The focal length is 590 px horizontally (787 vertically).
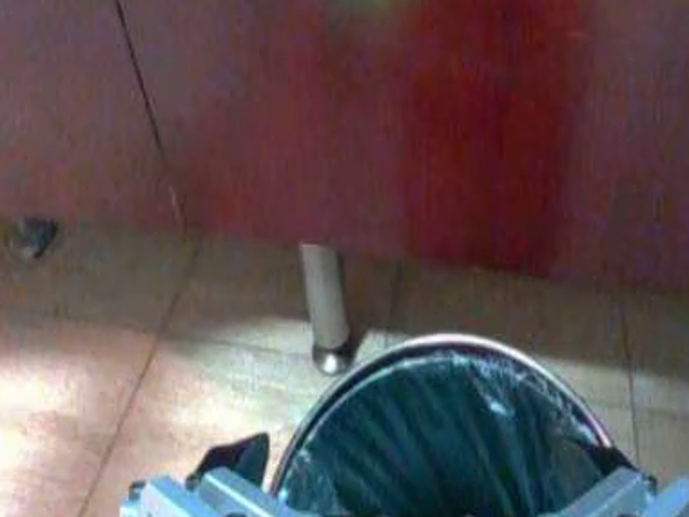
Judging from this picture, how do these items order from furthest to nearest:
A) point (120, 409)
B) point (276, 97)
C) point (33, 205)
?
1. point (120, 409)
2. point (33, 205)
3. point (276, 97)

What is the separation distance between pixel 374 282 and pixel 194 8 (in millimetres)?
423

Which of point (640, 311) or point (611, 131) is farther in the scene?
point (640, 311)

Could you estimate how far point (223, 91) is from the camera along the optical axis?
1.680ft

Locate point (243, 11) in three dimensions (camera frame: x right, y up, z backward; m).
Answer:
(-0.077, 0.144, -0.466)

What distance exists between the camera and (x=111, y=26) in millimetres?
502

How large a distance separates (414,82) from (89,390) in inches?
21.87

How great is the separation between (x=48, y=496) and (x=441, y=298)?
51.7cm

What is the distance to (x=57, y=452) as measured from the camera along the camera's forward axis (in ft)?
2.434

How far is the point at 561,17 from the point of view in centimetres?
40.6

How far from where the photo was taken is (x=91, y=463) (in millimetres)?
728

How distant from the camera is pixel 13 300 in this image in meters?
0.895

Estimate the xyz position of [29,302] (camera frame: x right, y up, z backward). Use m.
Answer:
(-0.457, -0.048, -0.889)

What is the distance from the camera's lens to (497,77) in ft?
1.451

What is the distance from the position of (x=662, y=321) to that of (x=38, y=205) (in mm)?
759

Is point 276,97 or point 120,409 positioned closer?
point 276,97

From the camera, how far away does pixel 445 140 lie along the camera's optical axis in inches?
18.99

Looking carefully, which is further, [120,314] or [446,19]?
[120,314]

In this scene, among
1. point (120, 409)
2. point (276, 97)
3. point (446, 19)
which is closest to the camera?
point (446, 19)

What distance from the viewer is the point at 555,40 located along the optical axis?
1.366 ft

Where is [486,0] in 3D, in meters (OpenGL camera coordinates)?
(0.102, 0.137, -0.413)

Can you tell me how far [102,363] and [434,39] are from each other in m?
0.586

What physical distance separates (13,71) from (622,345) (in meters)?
0.717
